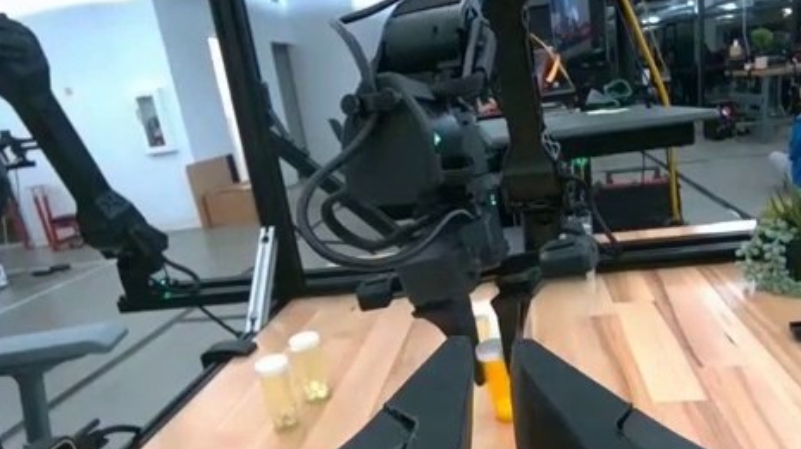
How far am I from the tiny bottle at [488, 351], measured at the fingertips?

33.0 cm.

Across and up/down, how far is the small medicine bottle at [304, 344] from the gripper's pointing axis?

13.8 cm to the left / 19.1 cm down.

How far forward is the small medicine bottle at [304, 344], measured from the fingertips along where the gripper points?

35.0 cm.

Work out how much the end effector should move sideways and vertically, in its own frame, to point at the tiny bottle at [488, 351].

2.3 cm to the right / 16.1 cm down.

